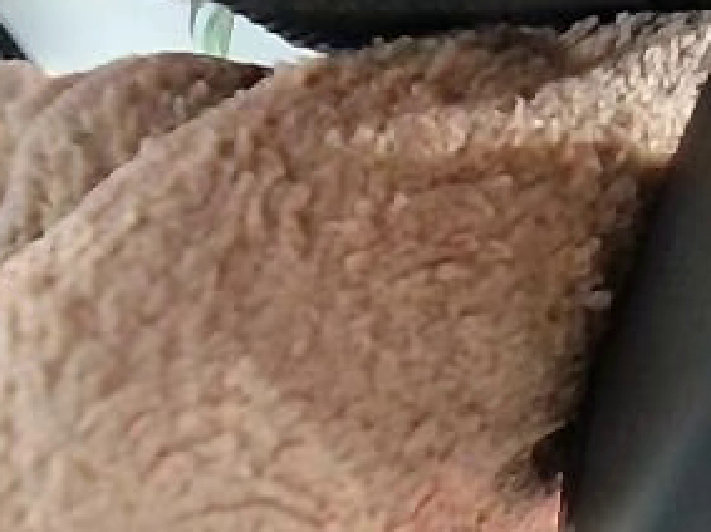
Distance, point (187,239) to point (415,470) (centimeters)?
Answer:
approx. 3.4 centimeters
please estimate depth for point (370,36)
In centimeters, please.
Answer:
approx. 7.4 centimeters
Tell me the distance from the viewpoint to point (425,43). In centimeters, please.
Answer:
approx. 7.3 centimeters
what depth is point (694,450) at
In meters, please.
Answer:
approx. 0.066 meters
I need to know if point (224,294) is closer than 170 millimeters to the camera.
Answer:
yes
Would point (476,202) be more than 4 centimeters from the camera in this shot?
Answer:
yes
